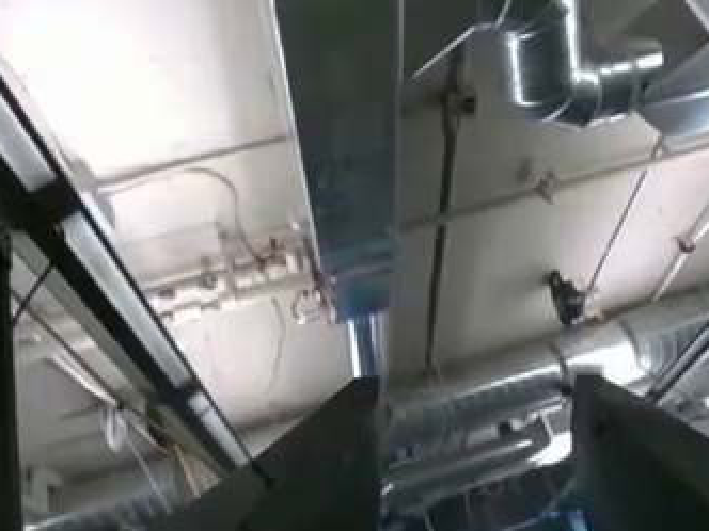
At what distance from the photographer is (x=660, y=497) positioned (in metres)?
0.07

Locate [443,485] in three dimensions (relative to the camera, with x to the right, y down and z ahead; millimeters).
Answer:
(672, 1652, 5116)

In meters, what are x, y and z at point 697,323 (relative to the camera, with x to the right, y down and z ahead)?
(2.328, 0.390, 4.491)

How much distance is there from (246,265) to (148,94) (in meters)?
0.97

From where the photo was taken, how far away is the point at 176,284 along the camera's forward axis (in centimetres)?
282.1

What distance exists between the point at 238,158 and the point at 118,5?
0.67 metres

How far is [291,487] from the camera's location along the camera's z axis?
0.225ft

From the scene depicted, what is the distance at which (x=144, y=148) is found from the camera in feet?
7.23

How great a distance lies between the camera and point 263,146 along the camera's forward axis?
7.664ft

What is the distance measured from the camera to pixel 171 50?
1.94 metres

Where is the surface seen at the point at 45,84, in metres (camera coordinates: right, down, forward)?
(-0.808, -0.478, 1.914)

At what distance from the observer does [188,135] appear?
2214 millimetres

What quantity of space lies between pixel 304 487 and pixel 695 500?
0.129ft

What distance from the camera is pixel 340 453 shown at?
77mm

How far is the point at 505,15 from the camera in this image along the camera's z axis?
1939mm
